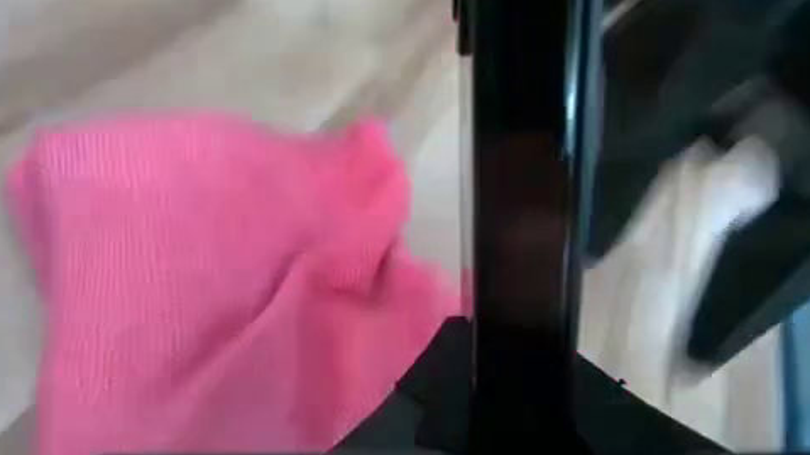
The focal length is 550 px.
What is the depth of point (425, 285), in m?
0.24
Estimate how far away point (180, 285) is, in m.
0.19
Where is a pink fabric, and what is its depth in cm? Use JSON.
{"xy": [247, 310], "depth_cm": 20.1}
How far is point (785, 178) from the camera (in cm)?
18.4
